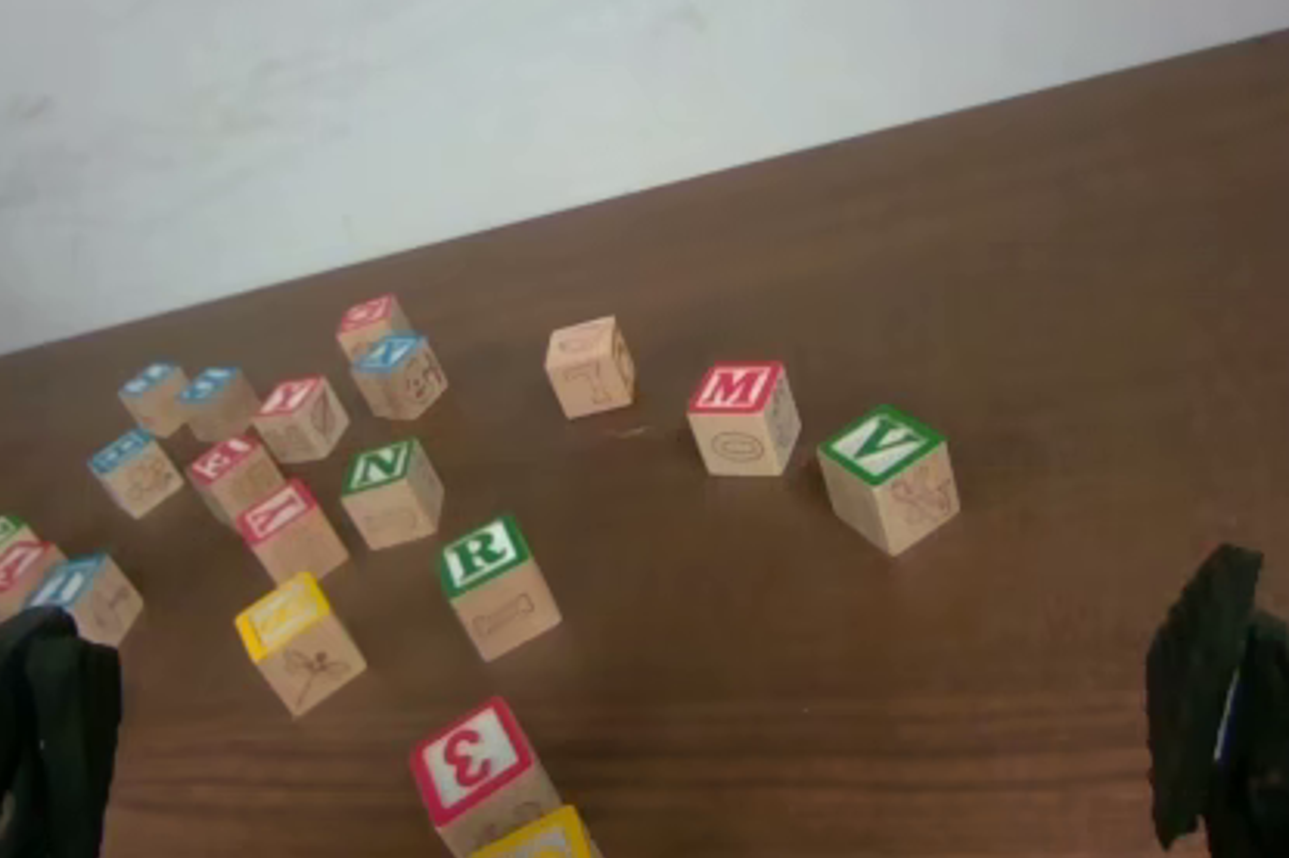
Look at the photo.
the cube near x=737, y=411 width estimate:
3.9 centimetres
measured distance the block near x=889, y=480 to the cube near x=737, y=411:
6.9 centimetres
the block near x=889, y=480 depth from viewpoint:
30.8 centimetres
